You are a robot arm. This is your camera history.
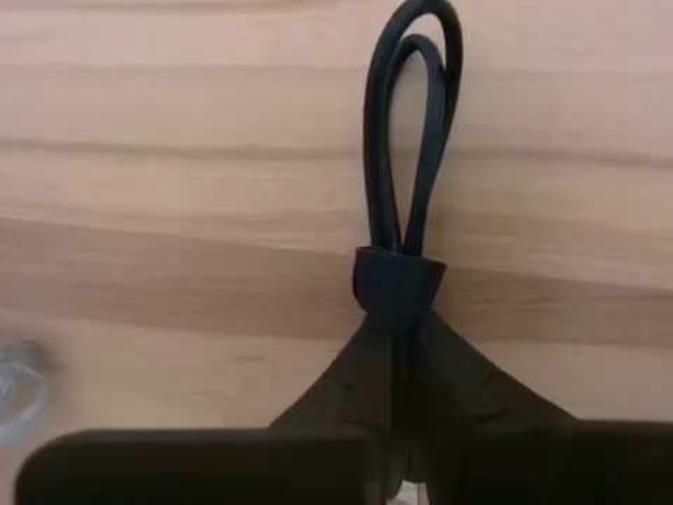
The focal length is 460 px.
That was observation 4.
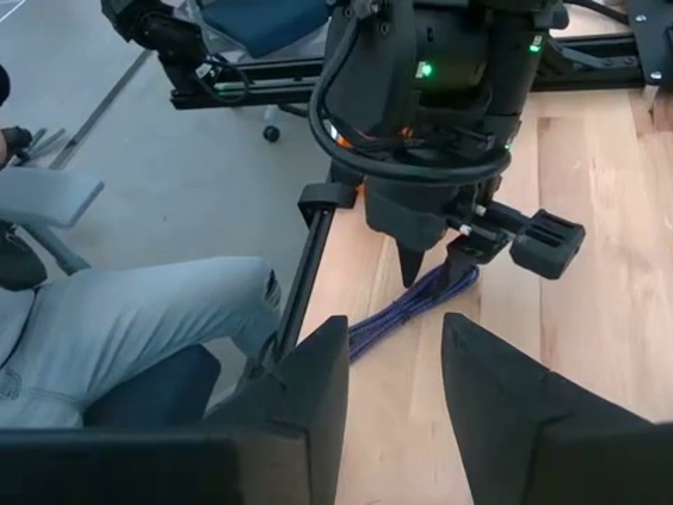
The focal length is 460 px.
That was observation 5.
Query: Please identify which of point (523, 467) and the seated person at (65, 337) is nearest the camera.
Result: Point (523, 467).
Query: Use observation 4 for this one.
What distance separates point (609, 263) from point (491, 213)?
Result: 2.7 cm.
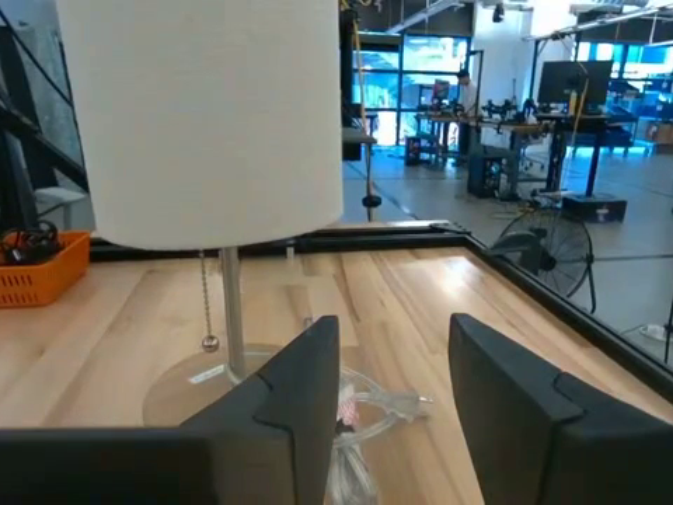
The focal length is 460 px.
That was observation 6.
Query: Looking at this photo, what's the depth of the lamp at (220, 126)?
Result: 22.2 cm.
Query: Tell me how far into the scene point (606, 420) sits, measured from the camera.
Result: 5.8 cm.
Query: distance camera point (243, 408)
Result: 6.2 cm.
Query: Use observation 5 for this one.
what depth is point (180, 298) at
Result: 77.4 cm.
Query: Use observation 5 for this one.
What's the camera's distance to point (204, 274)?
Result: 80.9 cm.
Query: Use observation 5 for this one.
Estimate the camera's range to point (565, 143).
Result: 44.9 cm.
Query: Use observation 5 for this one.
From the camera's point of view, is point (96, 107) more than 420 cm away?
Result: No.
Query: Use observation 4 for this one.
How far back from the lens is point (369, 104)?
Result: 9.7 cm.
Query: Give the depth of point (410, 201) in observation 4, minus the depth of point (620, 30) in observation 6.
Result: -450.6 cm.
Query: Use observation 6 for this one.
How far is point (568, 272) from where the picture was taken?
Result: 235.6 cm.
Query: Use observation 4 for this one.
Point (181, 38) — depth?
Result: 11.9 cm.
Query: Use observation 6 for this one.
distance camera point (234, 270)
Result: 30.5 cm.
